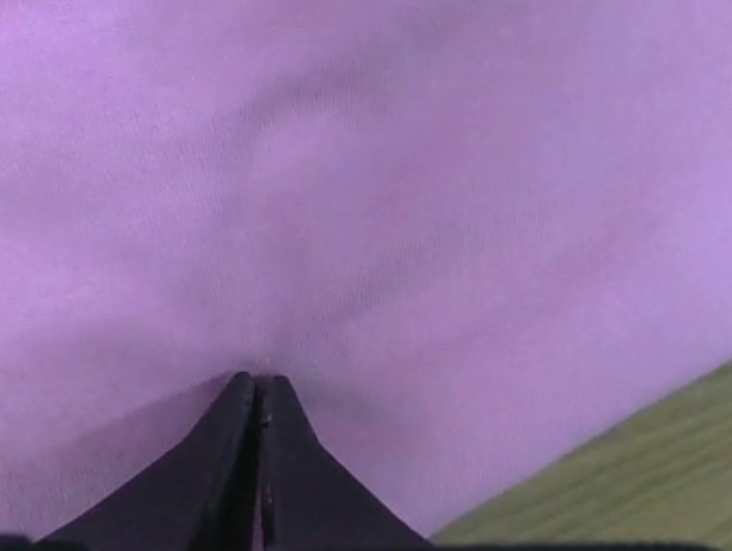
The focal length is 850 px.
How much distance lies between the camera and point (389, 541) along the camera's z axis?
0.257ft

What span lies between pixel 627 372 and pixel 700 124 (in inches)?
2.02

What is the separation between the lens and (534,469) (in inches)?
6.81

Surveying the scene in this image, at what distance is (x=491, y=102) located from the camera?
0.157 m

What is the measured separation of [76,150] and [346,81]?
47 mm

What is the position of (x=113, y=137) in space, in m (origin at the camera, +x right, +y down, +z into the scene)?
(-0.041, -0.022, 0.133)

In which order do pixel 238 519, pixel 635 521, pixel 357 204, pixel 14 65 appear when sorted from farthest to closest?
pixel 635 521, pixel 357 204, pixel 14 65, pixel 238 519

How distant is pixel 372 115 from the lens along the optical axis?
0.149 meters

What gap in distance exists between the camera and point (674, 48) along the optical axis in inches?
6.62

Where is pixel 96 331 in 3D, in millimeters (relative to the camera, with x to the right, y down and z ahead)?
(-45, 9, 137)

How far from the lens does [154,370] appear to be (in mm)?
141

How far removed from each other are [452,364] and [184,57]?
0.241ft

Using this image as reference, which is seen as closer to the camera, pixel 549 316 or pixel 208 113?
pixel 208 113

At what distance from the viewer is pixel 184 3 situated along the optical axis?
13.5 cm

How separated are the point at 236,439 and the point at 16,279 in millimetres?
48

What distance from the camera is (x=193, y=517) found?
0.084 meters

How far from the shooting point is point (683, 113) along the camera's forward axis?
0.561ft

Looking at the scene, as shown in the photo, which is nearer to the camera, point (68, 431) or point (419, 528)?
point (68, 431)

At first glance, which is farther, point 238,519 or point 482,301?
point 482,301

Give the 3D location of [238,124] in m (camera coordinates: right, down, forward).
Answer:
(-0.021, -0.025, 0.140)

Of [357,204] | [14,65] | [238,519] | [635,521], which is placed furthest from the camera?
[635,521]

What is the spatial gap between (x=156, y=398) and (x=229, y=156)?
4.3 centimetres

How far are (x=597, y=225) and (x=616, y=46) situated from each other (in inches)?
1.33
